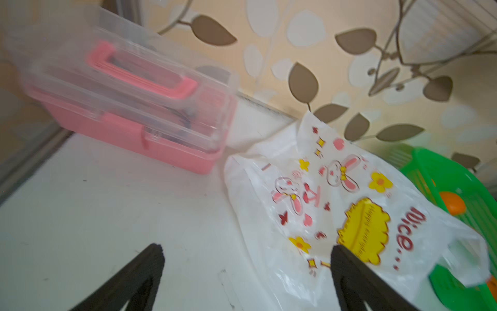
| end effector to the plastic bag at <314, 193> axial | 25.4 cm |
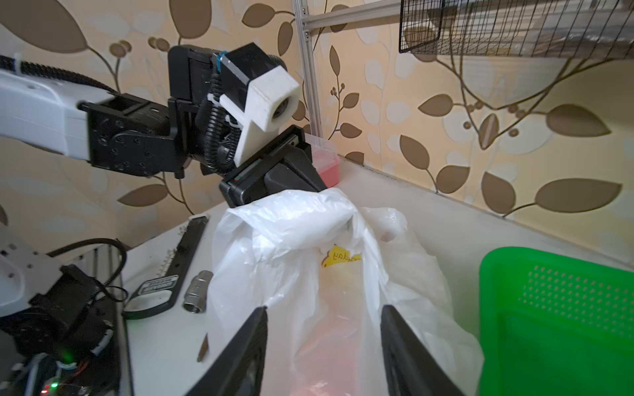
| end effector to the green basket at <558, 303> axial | 16.6 cm |
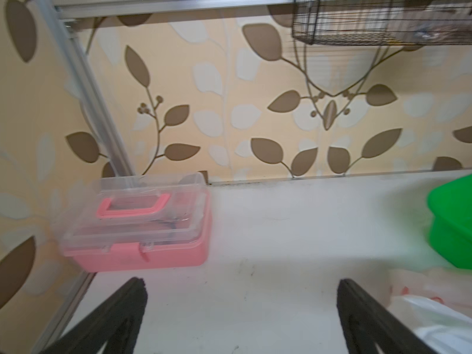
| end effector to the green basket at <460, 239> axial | 19.1 cm |
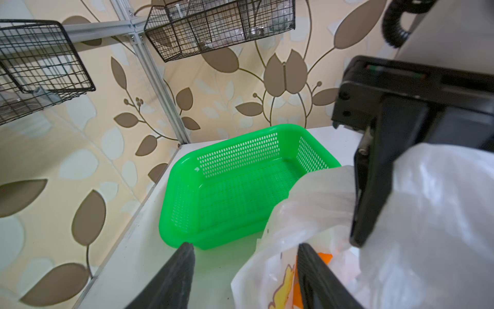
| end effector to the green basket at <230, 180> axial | 36.0 cm |
